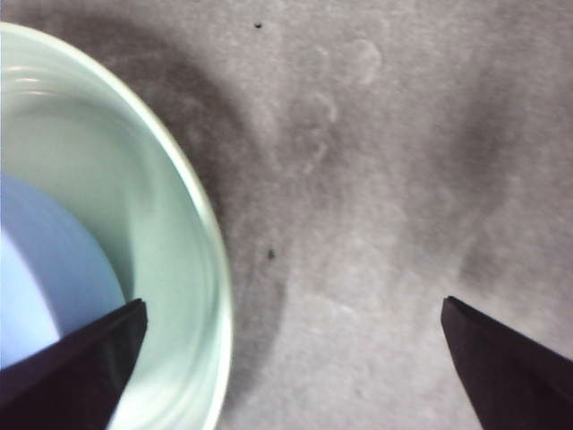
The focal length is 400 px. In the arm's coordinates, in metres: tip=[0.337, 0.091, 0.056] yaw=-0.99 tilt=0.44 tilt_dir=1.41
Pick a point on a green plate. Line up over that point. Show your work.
Green plate: pixel (82, 139)
Where the gripper would land: (322, 286)
Error right in the picture ~ -0.102 m
Error up in the picture ~ 0.055 m
Picture right, in the arm's axes = (cos(yaw), sin(yaw)) = (cos(-0.99), sin(-0.99)) = (0.549, -0.836)
Picture up, in the arm's axes = (-sin(yaw), cos(yaw)) = (0.836, 0.549)
Move = error right * picture right + error up * picture up = -0.102 * (0.549, -0.836) + 0.055 * (0.836, 0.549) = (-0.010, 0.115) m
Target = tip + move = (0.337, 0.091) + (-0.010, 0.115) = (0.327, 0.206) m
Distance to move = sqrt((-0.010)**2 + 0.115**2) = 0.115 m
Lined up before the move (within 0.02 m)? 0.115 >= 0.02, so no
